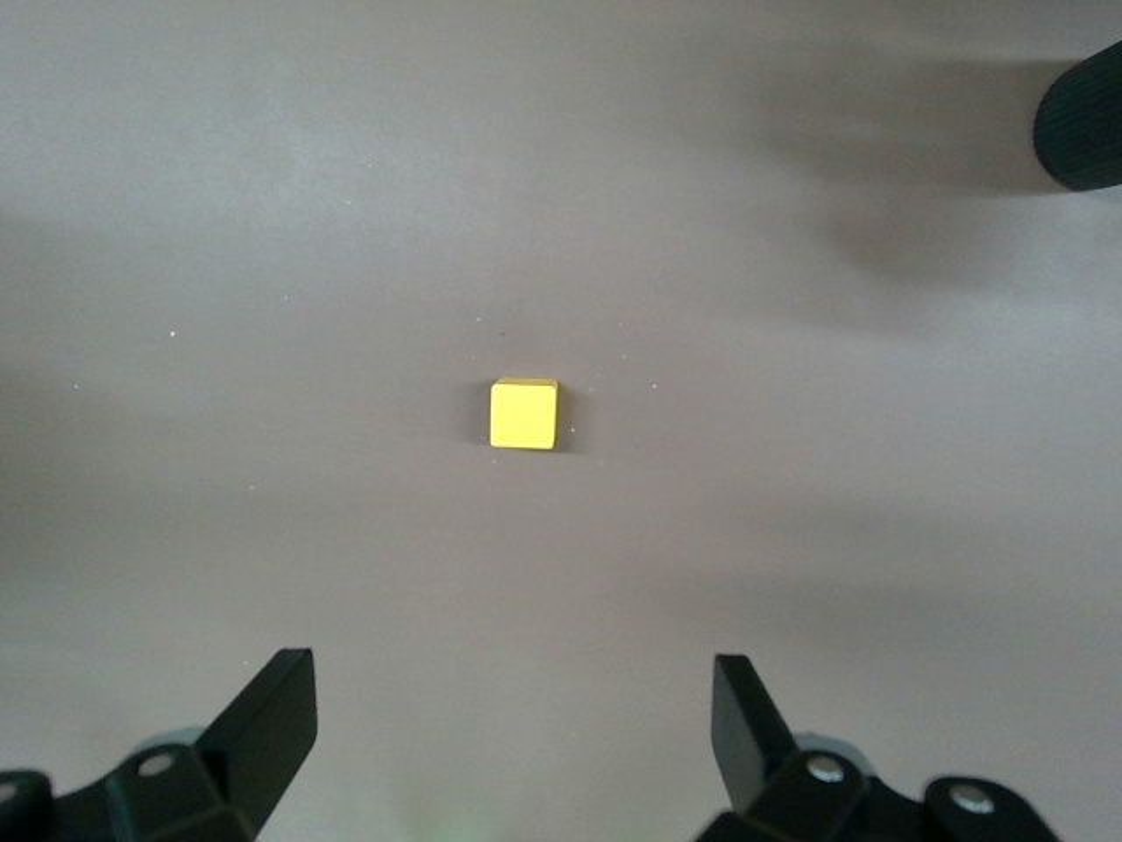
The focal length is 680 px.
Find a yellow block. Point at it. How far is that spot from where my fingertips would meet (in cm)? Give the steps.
Where the fingertips would meet: pixel (520, 671), depth ≈ 16.4 cm
Yellow block: pixel (523, 404), depth ≈ 52.3 cm
Ahead = object depth - fingertip depth = 52.3 - 16.4 = 35.9 cm
Right of the fingertips ≈ -2.2 cm
Down from the fingertips ≈ -7.5 cm
Distance = √(ahead² + right² + down²) = √(35.9² + (-2.2)² + (-7.5)²) = 36.7 cm
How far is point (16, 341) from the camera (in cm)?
58.3
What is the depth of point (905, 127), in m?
0.52
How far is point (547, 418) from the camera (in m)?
0.53
